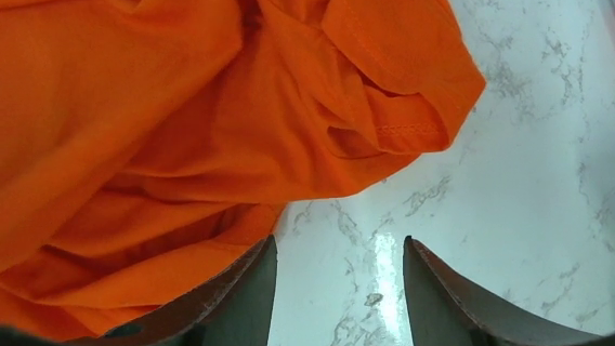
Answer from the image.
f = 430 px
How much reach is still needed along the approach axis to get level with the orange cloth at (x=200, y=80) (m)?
around 0.139 metres
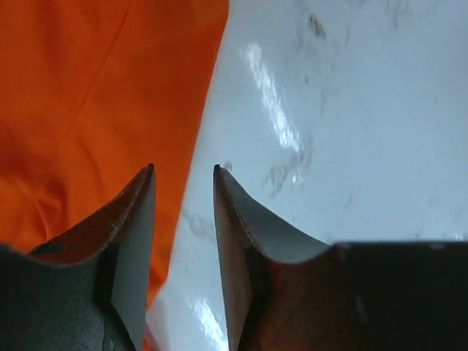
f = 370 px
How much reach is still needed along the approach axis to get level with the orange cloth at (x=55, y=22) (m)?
around 0.060 metres
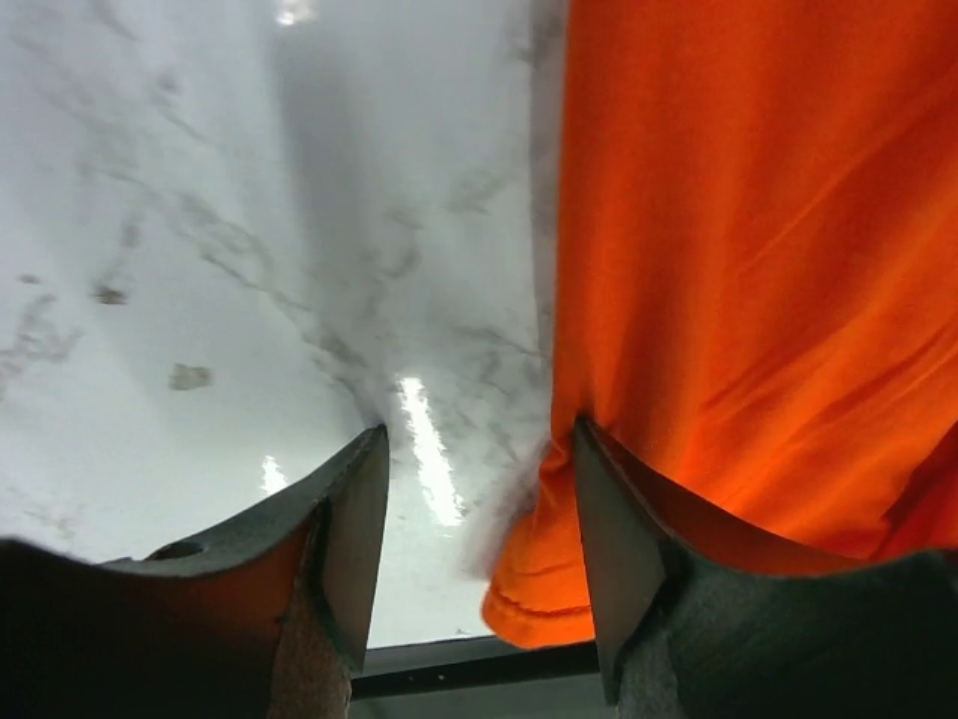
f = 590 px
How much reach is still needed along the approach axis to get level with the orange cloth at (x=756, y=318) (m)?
around 0.010 metres
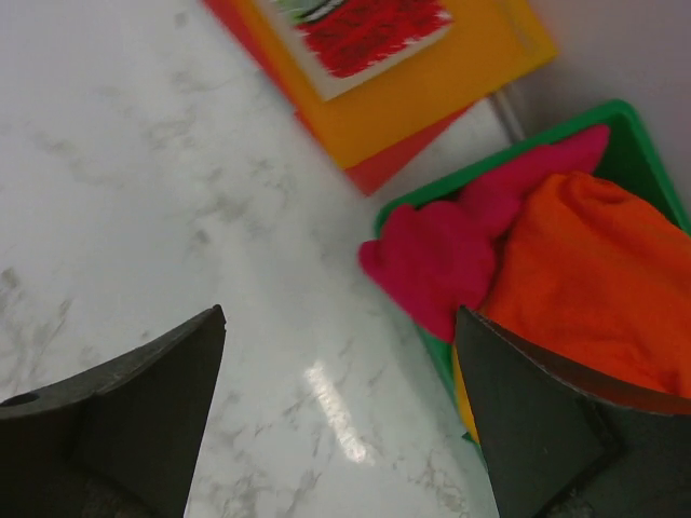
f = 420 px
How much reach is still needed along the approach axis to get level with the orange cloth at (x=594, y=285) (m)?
around 0.076 metres
